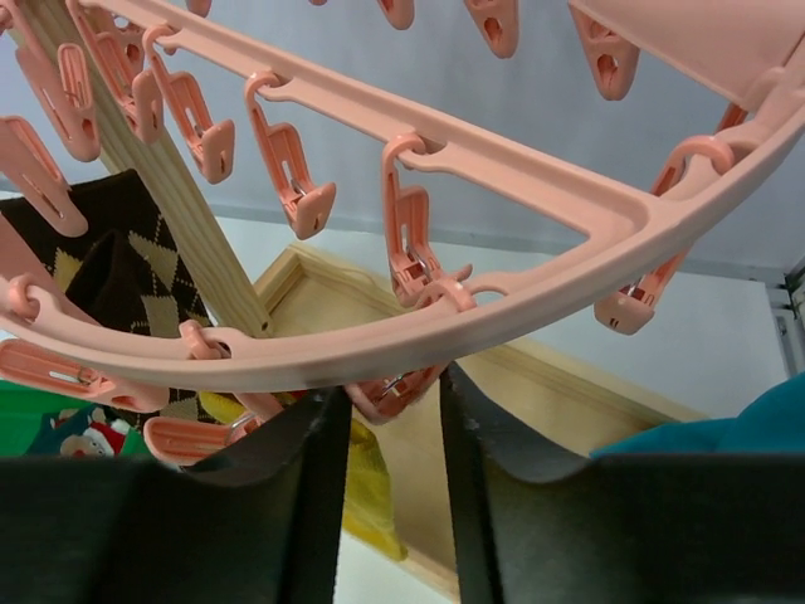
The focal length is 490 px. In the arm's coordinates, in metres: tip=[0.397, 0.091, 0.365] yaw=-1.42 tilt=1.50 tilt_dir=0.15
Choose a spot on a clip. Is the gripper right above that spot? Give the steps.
Clip: at (391, 391)
Going straight down, the gripper lands at: (422, 553)
Offset right in the image ≈ 0.001 m
Offset up in the image ≈ -0.020 m (measured parallel to the ground, though from here the point appears above the landing spot)
Image right, in the arm's axes = (cos(yaw), sin(yaw)) = (cos(-1.42), sin(-1.42)) = (0.150, -0.989)
Image up, in the arm's axes = (-sin(yaw), cos(yaw)) = (0.989, 0.150)
Move = offset right · image right + offset up · image up = 0.001 · (0.150, -0.989) + (-0.020) · (0.989, 0.150) = (-0.020, -0.004) m
Target = tip + move = (0.397, 0.091) + (-0.020, -0.004) = (0.377, 0.087) m
Distance to move = √((-0.020)² + (-0.004)²) = 0.02040 m
Lined up (within 0.02 m)? 0.02040 ≥ 0.02, so no
